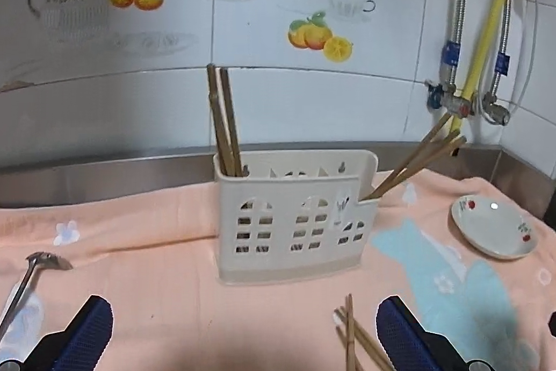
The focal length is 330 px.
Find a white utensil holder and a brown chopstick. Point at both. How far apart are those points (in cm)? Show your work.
White utensil holder: at (296, 219), depth ≈ 34.8 cm
Brown chopstick: at (349, 308), depth ≈ 35.0 cm
Difference in the image plane ≈ 12.1 cm
Depth difference = 35.0 − 34.8 = 0.2 cm
Straight-line distance = √(difference in the image plane² + depth difference²) = √(12.1² + 0.2²) = 12.1 cm
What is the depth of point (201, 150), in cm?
43.7
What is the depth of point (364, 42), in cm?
41.6
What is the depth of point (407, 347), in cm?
8.2
